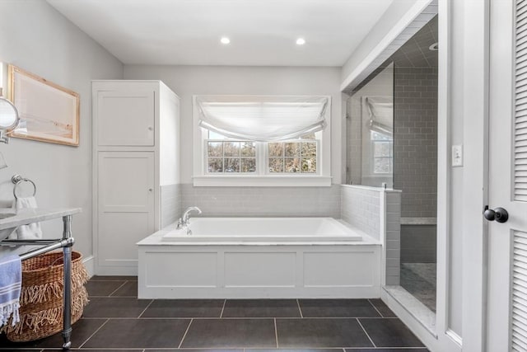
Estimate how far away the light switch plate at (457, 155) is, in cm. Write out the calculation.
Edges: (457, 144), (457, 167)
Real size ~ 12.1 cm
Apparent size = 167 - 144 = 23 px
Focal length ~ 290 px
Depth = focal length * real size / apparent size = 290 * 12.1 / 23 = 152.6 cm
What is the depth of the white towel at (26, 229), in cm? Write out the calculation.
Edges: (26, 196), (26, 239)
Real size ~ 29.8 cm
Apparent size = 239 - 196 = 43 px
Depth = focal length * real size / apparent size = 290 * 29.8 / 43 = 201.0 cm
